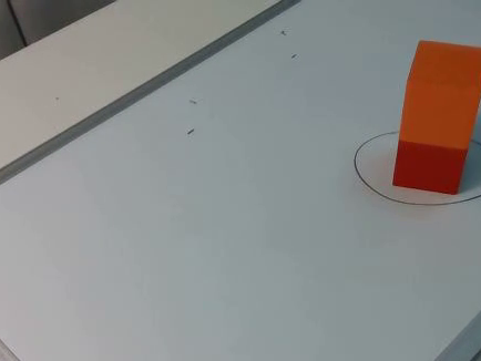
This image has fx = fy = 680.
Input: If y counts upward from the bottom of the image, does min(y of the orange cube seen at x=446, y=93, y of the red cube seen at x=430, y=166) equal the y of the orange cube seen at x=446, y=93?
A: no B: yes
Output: A
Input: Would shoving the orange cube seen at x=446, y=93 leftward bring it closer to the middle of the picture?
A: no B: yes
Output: B
